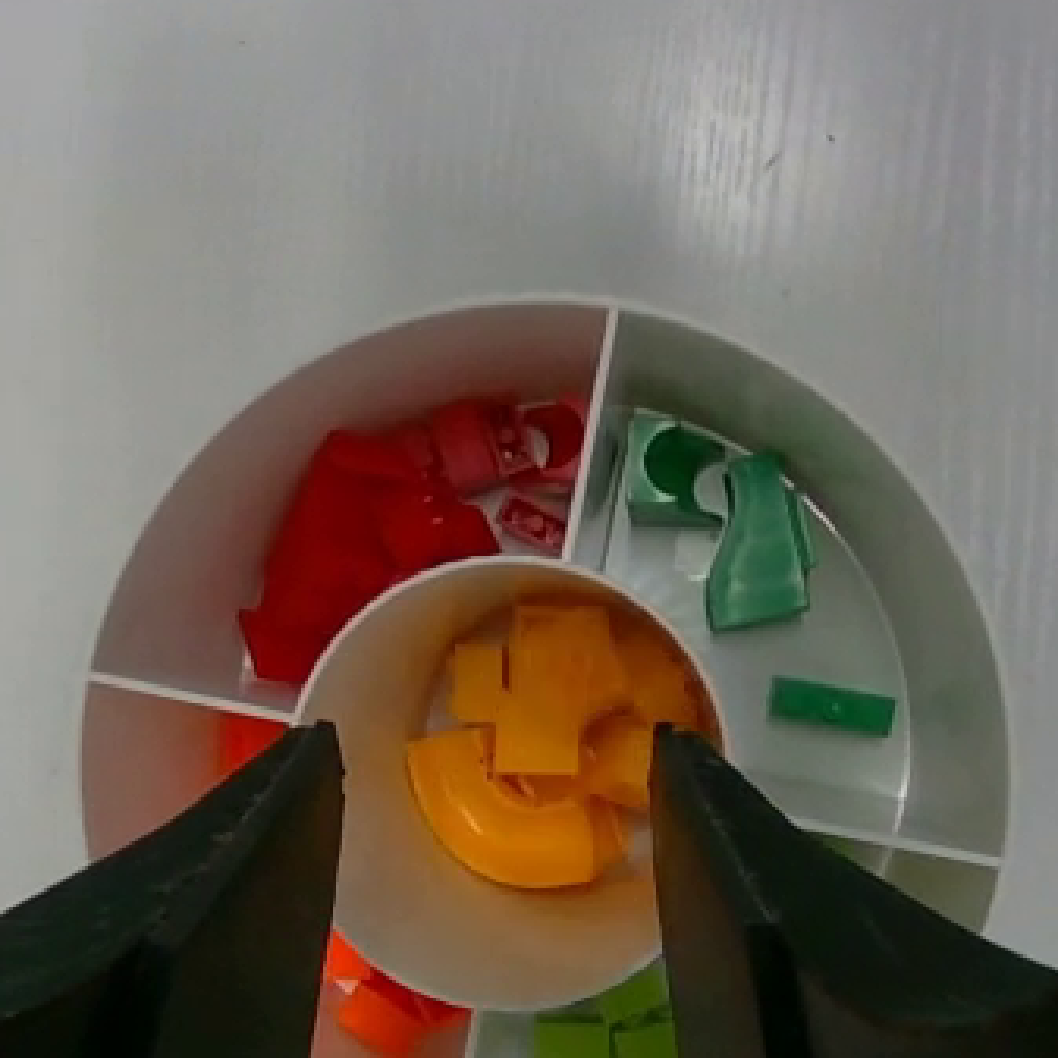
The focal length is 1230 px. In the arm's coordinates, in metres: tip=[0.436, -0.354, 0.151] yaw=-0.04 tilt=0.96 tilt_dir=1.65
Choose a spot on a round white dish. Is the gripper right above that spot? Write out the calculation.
Round white dish: at (566, 315)
Where the gripper would land: (542, 750)
Gap right in the image ≈ 0.003 m
Gap up in the image ≈ 0.069 m
Image right, in the arm's axes = (cos(yaw), sin(yaw)) = (cos(-0.04), sin(-0.04)) = (0.999, -0.040)
Image up, in the arm's axes = (-sin(yaw), cos(yaw)) = (0.040, 0.999)
Move = gap right × image right + gap up × image up = 0.003 × (0.999, -0.040) + 0.069 × (0.040, 0.999) = (0.006, 0.069) m
New position = tip + move = (0.436, -0.354) + (0.006, 0.069) = (0.442, -0.285) m
Distance to move = √(0.006² + 0.069²) = 0.069 m
Lined up (within 0.02 m)? 0.069 ≥ 0.02, so no
